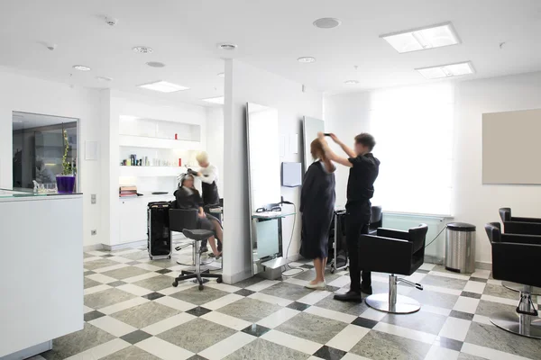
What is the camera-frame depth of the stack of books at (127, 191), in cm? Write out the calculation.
Edge pixels: (119, 191), (137, 190)
Real span across the view ~ 32.1 cm
Span in the image = sqrt((137 - 119)**2 + (191 - 190)**2) = 18 px
Focal length ~ 380 px
Distance from the camera = focal length * real span / span in the image = 380 * 32.1 / 18 = 677.7 cm
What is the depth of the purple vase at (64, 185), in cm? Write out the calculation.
Edge pixels: (56, 184), (75, 184)
Real span across the view ~ 14.7 cm
Span in the image = 75 - 56 = 19 px
Distance from the camera = focal length * real span / span in the image = 380 * 14.7 / 19 = 294.0 cm
